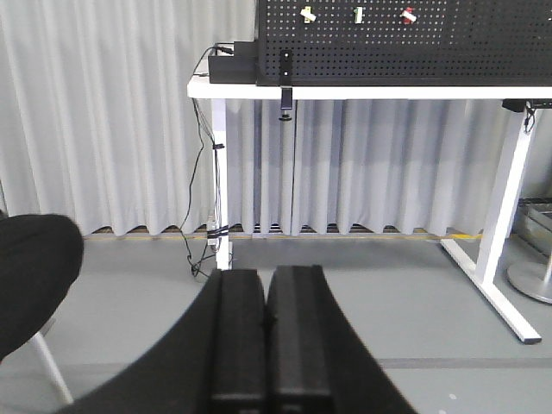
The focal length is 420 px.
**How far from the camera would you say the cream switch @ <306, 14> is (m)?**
1.0

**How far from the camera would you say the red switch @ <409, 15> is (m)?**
1.0

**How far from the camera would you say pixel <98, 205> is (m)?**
2.0

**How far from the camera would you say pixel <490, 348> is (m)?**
1.4

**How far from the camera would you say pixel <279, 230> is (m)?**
2.1

